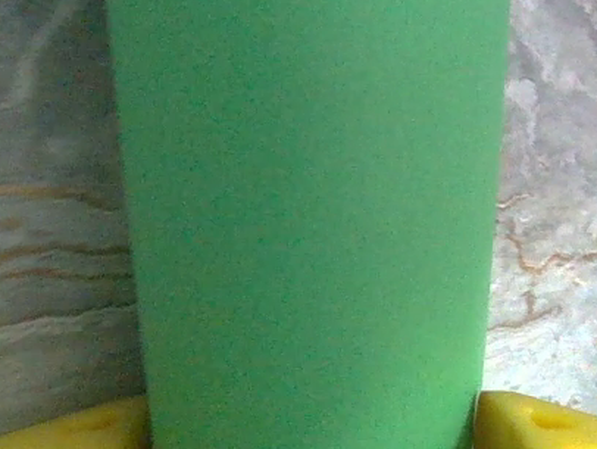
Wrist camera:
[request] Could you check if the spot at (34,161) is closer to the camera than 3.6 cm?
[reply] No
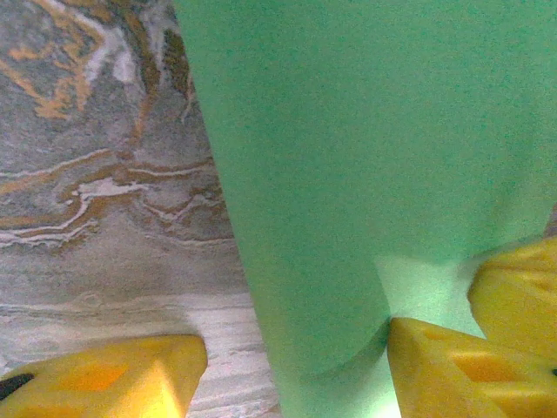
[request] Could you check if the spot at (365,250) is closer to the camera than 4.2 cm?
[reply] No
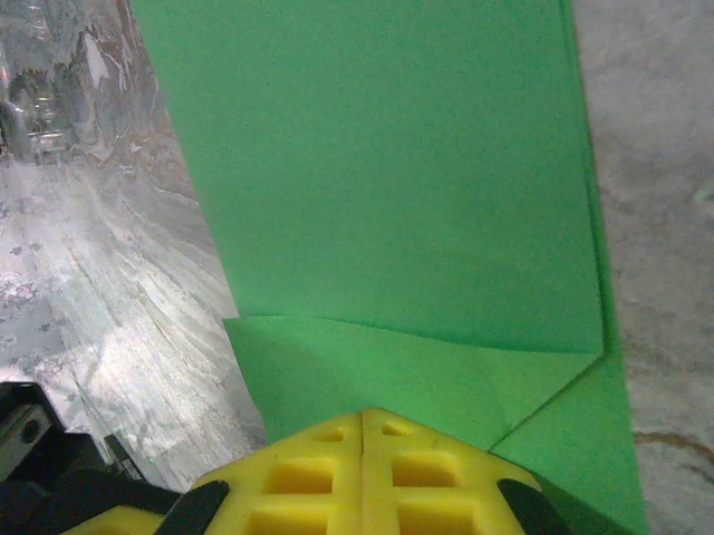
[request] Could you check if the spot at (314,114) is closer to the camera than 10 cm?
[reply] Yes
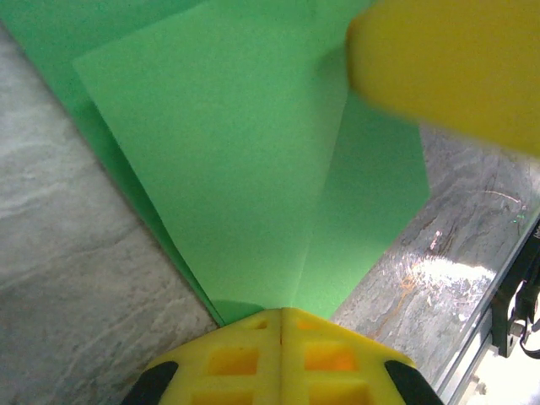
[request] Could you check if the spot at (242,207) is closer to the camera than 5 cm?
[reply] No
